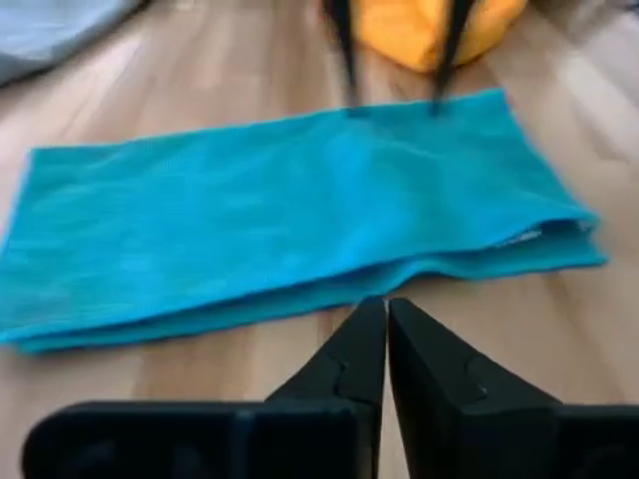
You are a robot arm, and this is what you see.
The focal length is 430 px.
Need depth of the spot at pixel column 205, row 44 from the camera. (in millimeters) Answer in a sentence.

That's 382 millimeters.

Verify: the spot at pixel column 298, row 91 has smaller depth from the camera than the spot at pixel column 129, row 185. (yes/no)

No

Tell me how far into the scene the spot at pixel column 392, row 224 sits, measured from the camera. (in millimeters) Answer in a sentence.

It's roughly 210 millimeters from the lens.

